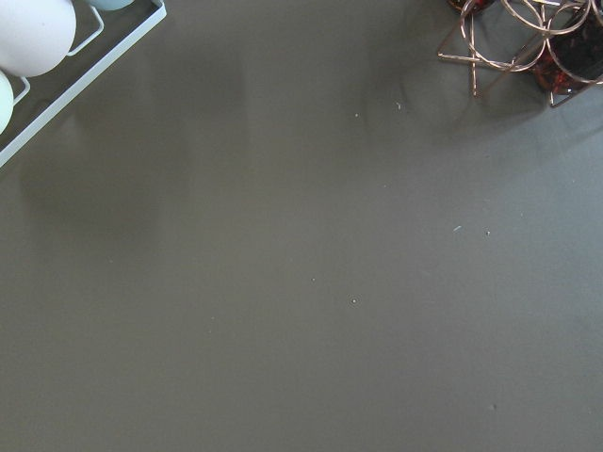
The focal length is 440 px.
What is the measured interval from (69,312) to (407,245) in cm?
30.6

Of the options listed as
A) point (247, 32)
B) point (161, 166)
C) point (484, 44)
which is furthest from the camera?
point (484, 44)

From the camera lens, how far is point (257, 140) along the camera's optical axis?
41.7 cm

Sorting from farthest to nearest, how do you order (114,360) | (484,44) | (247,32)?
(484,44), (247,32), (114,360)

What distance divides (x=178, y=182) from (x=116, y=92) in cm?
10.3

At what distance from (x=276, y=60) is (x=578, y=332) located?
40.1 centimetres

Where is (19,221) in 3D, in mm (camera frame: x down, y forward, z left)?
(-6, 374, 242)

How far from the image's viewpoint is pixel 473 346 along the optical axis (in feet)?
1.351

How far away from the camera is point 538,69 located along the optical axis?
45.8 centimetres

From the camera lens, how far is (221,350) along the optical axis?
37.9 centimetres

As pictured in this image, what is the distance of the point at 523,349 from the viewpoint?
0.418 metres

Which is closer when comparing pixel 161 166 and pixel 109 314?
pixel 109 314

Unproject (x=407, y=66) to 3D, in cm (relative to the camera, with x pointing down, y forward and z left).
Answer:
(-16.8, 45.4, -10.9)

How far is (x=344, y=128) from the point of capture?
17.00 inches

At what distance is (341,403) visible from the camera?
38.5cm

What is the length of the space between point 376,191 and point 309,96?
0.377 ft

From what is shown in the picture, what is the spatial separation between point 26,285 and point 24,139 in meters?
0.128

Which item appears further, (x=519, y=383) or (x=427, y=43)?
(x=427, y=43)

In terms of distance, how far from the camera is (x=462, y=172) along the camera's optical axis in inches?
17.38

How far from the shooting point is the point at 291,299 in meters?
0.395

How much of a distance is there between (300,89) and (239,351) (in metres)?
0.255

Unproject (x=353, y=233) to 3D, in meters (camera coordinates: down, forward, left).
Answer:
(0.004, 0.414, -0.049)

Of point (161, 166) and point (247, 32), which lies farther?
point (247, 32)
